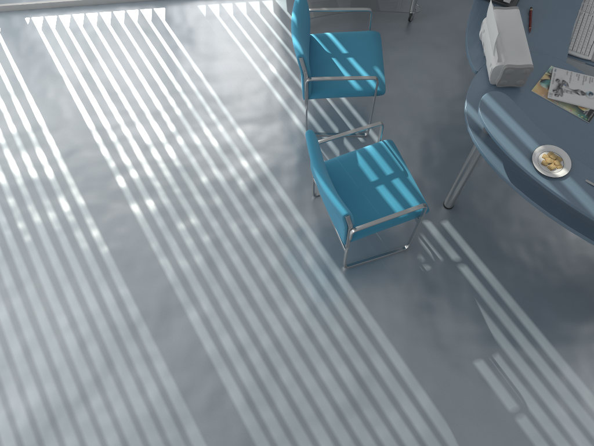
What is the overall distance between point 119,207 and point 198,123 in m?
0.75

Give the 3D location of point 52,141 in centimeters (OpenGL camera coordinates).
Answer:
(-158, 52, -332)

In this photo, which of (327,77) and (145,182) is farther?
(145,182)

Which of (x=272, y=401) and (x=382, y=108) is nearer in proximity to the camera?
(x=272, y=401)

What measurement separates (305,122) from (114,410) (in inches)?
79.7

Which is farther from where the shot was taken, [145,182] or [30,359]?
[145,182]

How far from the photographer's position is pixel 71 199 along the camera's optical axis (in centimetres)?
314

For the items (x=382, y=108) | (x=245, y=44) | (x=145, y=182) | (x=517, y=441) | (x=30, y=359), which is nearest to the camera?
(x=517, y=441)

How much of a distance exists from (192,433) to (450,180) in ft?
6.72

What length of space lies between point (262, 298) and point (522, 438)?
1487 millimetres

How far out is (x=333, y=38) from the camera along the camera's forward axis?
10.3 feet

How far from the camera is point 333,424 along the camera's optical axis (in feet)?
8.43

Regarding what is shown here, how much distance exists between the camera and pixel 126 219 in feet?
10.1

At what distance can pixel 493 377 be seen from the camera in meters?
2.65

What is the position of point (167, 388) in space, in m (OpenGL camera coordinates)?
(-0.67, -0.85, -2.66)

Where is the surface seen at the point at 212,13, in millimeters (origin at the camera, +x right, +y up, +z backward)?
(-621, 1539, -3785)

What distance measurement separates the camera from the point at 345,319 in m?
2.79

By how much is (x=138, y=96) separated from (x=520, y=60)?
237 cm

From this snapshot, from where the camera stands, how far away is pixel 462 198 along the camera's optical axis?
3098mm

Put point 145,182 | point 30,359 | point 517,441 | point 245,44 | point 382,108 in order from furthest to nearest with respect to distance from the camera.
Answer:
point 245,44
point 382,108
point 145,182
point 30,359
point 517,441

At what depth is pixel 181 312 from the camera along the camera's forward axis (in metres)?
2.83

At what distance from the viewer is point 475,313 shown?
2797mm

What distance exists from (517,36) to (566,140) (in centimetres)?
55
